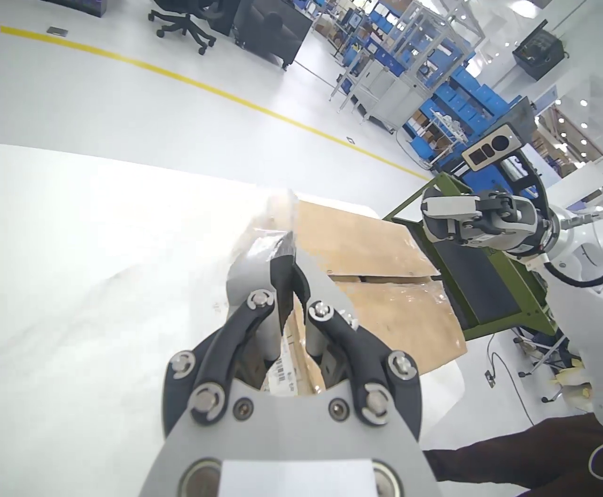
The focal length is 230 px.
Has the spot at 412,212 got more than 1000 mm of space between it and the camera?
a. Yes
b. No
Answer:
a
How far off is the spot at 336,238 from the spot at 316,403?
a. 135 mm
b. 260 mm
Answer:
b
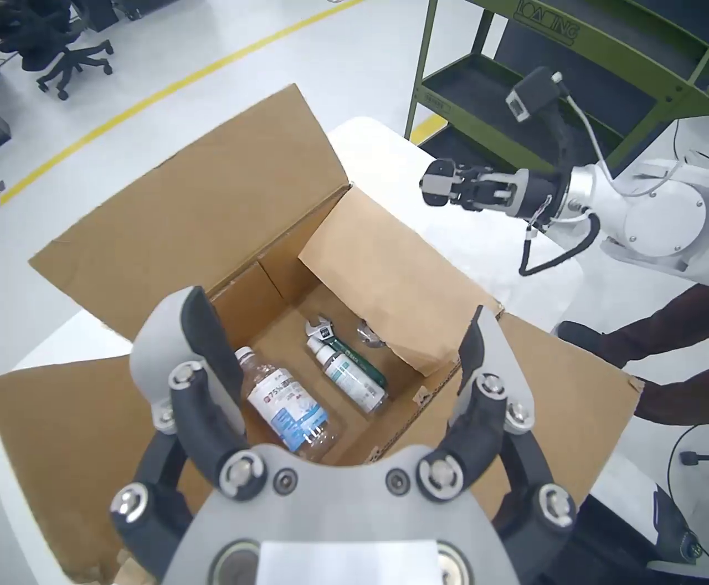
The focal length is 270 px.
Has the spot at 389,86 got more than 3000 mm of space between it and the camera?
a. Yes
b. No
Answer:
b
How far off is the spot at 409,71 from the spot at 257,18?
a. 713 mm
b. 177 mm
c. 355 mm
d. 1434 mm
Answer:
d
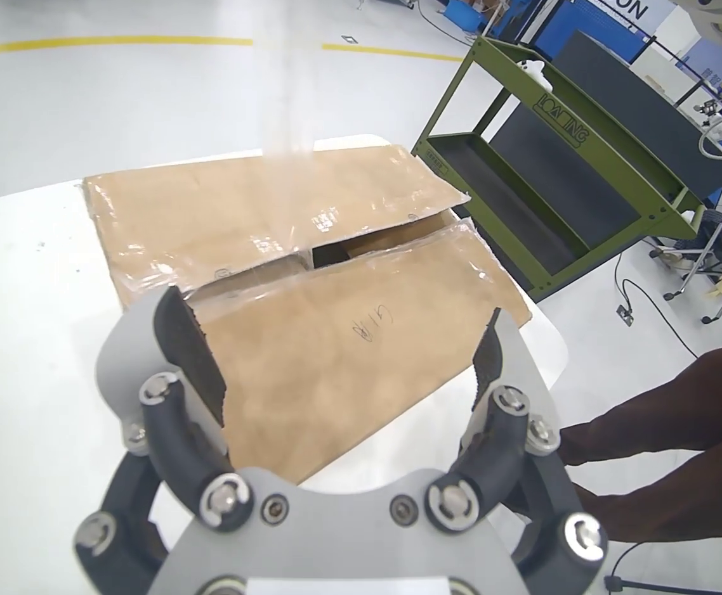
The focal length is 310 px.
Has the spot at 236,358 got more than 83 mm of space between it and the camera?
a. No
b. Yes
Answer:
b
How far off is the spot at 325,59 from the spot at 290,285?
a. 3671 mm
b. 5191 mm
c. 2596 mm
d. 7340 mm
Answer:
c
